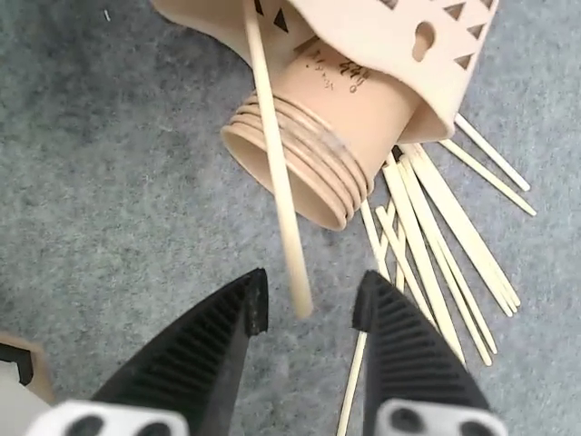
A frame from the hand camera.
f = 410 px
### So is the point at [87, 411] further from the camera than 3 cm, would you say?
Yes.

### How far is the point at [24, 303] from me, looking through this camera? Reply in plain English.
19.8 cm from the camera.

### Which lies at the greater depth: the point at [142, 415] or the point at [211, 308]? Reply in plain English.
Farther: the point at [211, 308]

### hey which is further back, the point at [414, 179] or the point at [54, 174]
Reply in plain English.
Looks like the point at [414, 179].

